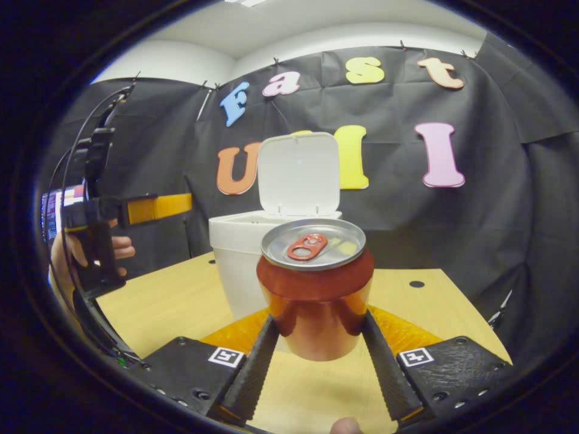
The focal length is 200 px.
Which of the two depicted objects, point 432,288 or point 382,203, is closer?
point 432,288

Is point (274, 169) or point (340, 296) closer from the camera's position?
point (340, 296)

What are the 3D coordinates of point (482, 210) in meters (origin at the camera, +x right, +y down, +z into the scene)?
(0.723, -0.042, 0.450)

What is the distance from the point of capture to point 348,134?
2.343 ft

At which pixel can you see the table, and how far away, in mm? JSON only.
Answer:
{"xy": [177, 302], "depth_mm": 474}

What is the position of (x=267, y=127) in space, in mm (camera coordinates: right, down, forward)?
(-134, -528, 906)

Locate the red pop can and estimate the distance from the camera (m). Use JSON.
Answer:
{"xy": [316, 296], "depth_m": 0.079}

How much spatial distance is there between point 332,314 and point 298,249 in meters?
0.04

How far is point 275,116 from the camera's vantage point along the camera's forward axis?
2.888 ft

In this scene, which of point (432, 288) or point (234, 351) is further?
point (432, 288)

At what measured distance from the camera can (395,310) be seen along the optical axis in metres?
0.40

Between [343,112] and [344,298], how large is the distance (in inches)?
34.73

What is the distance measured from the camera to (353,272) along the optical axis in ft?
0.28

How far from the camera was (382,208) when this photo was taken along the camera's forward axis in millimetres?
674

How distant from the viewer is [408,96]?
1.816 ft

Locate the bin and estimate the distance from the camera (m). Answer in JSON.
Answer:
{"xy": [236, 246], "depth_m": 0.271}

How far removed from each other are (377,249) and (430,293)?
1.003 feet

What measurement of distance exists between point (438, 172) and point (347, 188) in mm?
378

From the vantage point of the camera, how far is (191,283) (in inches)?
24.41

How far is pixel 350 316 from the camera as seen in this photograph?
0.292ft
